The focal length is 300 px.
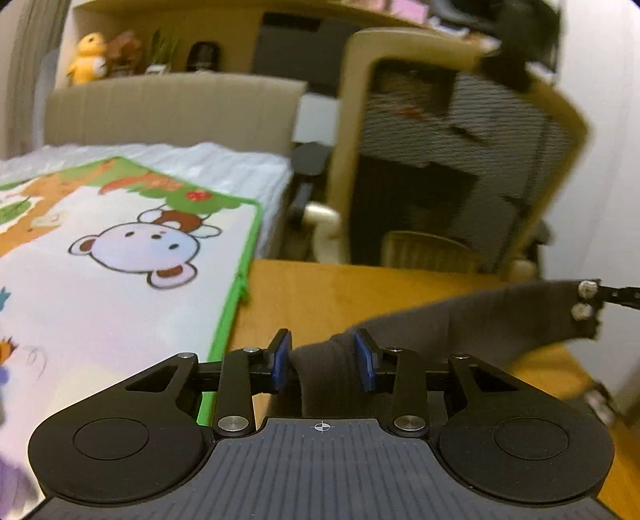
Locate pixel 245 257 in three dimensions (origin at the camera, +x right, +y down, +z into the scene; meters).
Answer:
(-0.102, -0.010, 0.390)

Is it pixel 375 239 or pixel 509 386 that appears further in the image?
pixel 375 239

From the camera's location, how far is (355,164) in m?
0.493

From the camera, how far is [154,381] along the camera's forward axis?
7.8cm

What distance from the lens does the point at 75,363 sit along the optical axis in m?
0.184

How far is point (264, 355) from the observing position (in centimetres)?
10.4

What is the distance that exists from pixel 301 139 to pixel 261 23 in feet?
3.294

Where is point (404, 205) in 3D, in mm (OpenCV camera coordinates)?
(149, -105, 515)

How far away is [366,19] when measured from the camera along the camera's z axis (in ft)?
3.764

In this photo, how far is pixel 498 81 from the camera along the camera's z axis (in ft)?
1.009

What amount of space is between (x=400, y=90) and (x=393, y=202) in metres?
0.199

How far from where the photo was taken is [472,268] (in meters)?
0.533

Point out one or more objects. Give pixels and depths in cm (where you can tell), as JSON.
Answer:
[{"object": "bed", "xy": [224, 172], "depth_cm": 80.4}, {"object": "wooden worktop", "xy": [320, 292], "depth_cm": 37.9}, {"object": "yellow plush toy", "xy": [86, 58]}, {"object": "zipped cartoon storage bag", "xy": [120, 280], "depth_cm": 27.9}, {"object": "dark grey garment", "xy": [460, 320]}]

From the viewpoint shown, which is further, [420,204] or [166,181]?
[166,181]

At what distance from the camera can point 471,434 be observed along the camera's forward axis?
52 millimetres

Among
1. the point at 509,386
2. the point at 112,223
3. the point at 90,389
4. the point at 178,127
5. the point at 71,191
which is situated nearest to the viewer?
the point at 509,386

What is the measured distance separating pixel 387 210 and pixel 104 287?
458 mm

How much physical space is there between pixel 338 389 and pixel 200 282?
0.236 m
